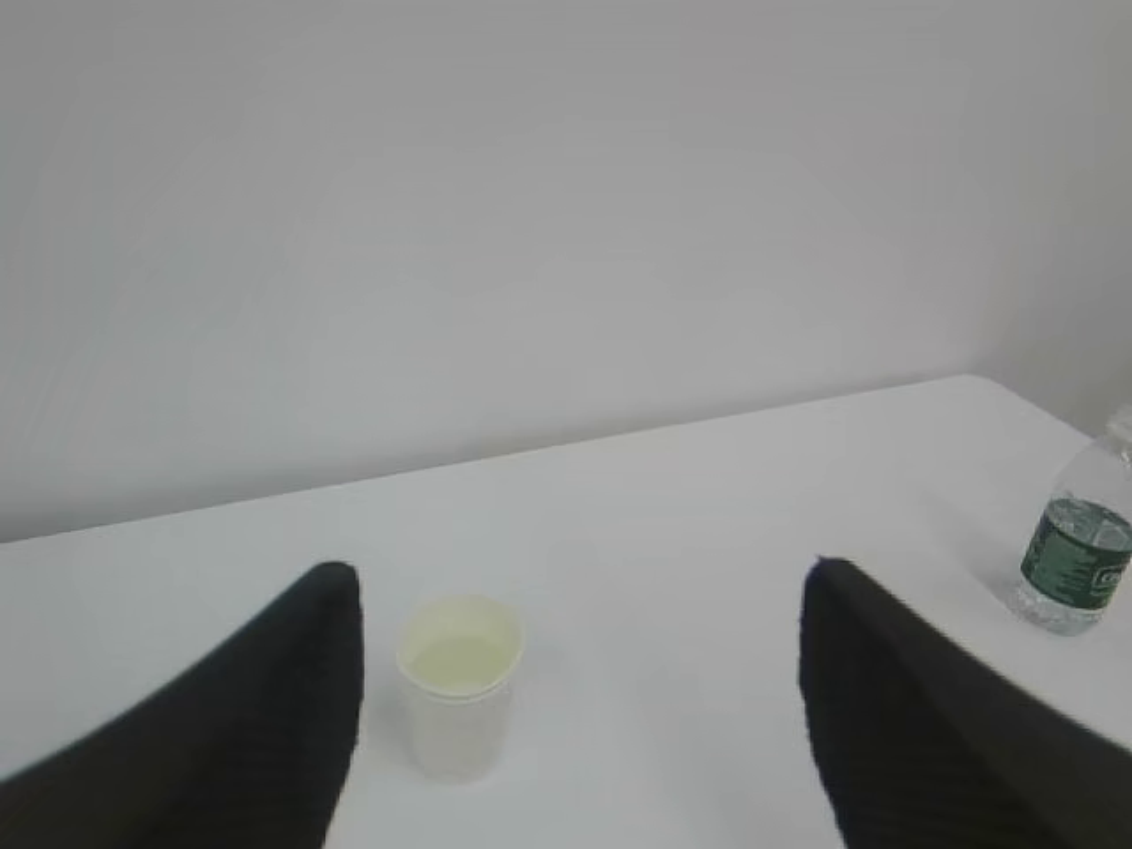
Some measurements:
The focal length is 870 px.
- how long the paper cup is? No need to be exact. Don't use digits.
- ten centimetres
- How much distance separates the camera from the paper cup? No need to be exact. Don't use digits.
- fifty centimetres
- I'd like to know the width of the paper cup. No need to be exact. Don't use digits.
- six centimetres
